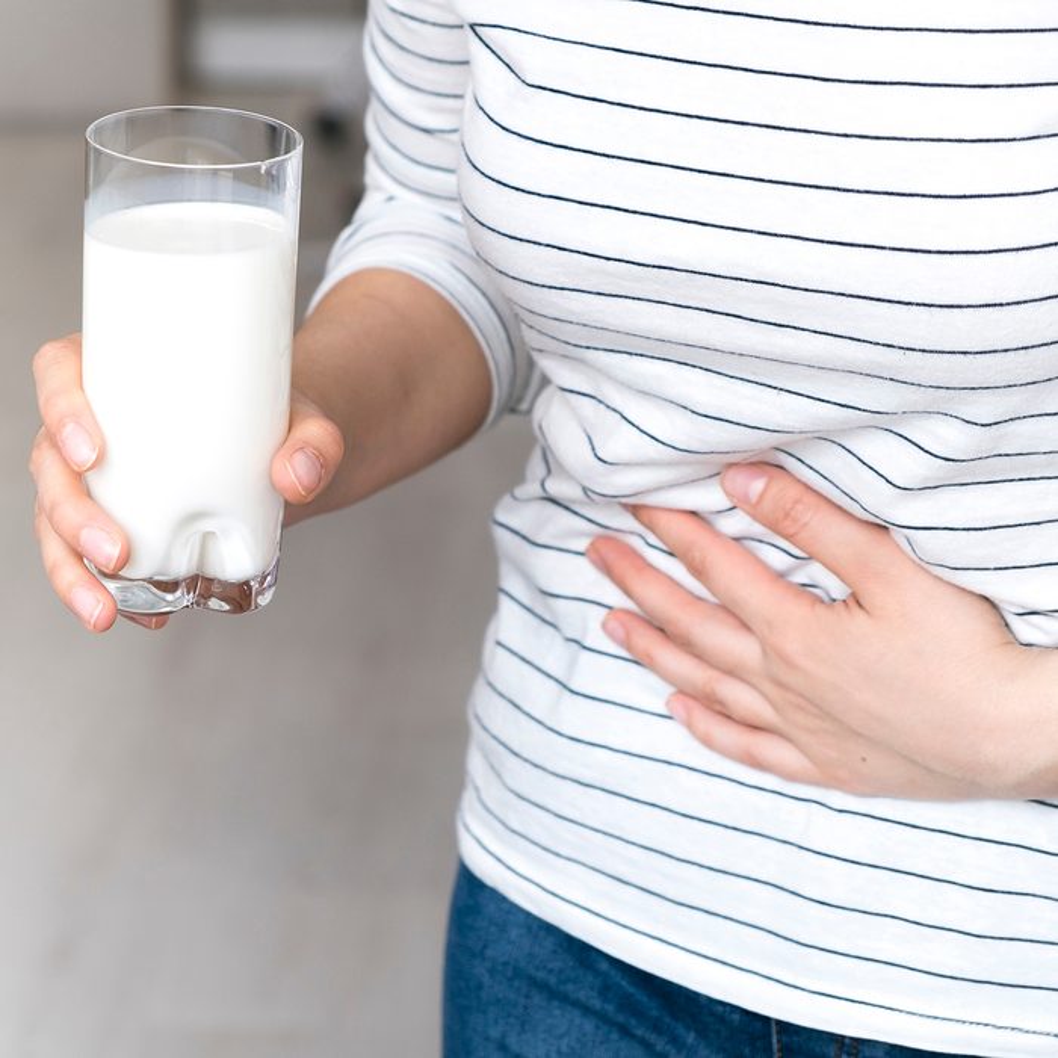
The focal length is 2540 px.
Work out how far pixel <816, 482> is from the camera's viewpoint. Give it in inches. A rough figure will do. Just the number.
32
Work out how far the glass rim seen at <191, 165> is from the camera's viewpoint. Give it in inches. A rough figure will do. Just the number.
30
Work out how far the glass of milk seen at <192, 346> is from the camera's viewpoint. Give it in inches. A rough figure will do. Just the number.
30
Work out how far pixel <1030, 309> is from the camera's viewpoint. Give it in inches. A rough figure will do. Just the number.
29
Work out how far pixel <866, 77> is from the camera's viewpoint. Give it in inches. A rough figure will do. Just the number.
29
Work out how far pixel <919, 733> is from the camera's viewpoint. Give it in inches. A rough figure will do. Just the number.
32
